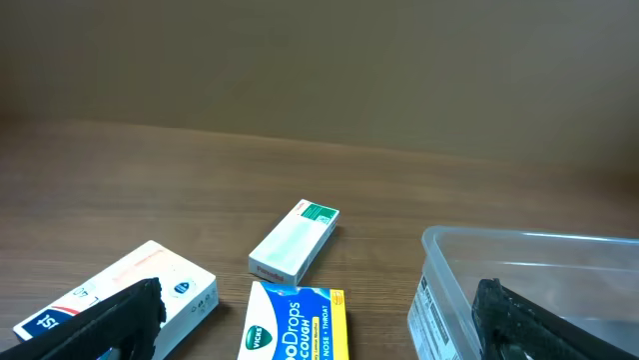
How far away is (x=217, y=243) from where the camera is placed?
0.348m

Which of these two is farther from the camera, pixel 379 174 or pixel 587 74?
pixel 587 74

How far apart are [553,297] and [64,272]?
0.447 m

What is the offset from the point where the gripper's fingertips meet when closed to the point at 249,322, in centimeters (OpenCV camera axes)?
(-5.1, 7.0, 14.1)

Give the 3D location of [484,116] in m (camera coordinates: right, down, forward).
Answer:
(0.313, -0.122, 0.614)

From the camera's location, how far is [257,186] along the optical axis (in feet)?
1.499

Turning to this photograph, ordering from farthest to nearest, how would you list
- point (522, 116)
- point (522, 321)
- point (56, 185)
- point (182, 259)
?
point (522, 116) > point (56, 185) > point (182, 259) > point (522, 321)

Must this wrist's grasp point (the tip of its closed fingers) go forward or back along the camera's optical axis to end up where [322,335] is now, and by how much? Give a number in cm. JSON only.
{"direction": "forward", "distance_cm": 14.0}

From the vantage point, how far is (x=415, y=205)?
0.470 metres

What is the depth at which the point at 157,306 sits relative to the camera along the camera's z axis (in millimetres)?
93

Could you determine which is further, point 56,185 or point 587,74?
point 587,74

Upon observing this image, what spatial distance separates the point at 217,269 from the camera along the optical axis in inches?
12.46

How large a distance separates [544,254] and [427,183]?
10.76 inches

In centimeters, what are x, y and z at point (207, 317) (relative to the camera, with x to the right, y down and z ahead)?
(-9.4, 11.4, 26.8)

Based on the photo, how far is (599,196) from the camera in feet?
1.927

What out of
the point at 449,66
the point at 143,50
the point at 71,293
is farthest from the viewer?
the point at 449,66

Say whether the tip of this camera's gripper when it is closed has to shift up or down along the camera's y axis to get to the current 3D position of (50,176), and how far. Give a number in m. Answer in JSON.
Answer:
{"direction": "up", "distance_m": 0.039}

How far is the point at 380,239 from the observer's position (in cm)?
39.1

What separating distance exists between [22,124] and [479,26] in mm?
770

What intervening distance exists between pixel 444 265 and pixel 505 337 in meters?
0.135

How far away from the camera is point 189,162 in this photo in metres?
0.491

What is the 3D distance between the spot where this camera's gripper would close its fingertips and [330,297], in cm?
18.4

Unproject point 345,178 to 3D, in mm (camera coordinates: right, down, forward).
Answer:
(40, -3, 511)

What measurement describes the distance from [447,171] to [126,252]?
507mm

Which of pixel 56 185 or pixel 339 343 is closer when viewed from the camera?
pixel 339 343

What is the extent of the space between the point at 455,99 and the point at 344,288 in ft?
1.436

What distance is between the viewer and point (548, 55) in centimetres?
55.9
